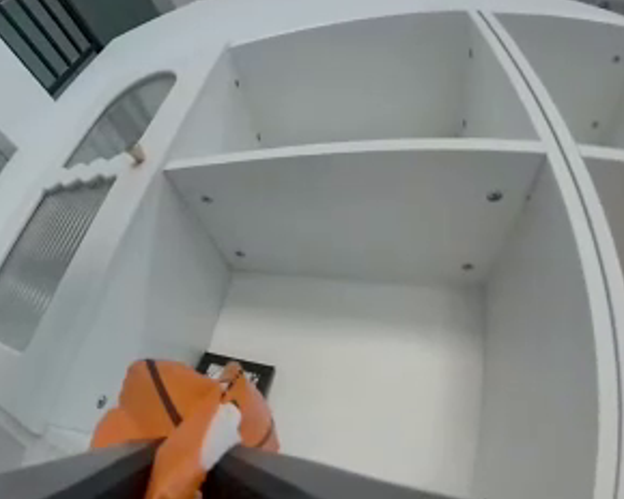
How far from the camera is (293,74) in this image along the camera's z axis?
0.54m

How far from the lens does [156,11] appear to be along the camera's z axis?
280.1 cm

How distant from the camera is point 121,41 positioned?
191.5cm

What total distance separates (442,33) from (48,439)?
69.7cm

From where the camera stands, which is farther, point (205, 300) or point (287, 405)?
point (205, 300)

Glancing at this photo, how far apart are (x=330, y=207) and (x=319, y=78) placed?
305mm

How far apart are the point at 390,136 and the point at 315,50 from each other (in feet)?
0.69

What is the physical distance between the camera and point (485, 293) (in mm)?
426

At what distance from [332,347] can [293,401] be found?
8.8 cm

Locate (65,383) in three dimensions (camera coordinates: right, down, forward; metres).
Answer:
(-0.205, 0.119, 0.209)

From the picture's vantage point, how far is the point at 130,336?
0.961 feet

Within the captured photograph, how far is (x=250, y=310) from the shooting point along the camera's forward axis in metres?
0.49

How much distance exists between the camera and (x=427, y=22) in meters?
0.45

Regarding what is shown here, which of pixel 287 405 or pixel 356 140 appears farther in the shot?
pixel 356 140

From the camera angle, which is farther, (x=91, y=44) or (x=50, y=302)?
(x=91, y=44)

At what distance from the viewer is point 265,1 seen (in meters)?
1.44

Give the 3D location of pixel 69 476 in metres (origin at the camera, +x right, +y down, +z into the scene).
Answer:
(-0.055, 0.057, 0.053)

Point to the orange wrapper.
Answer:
[168, 465]
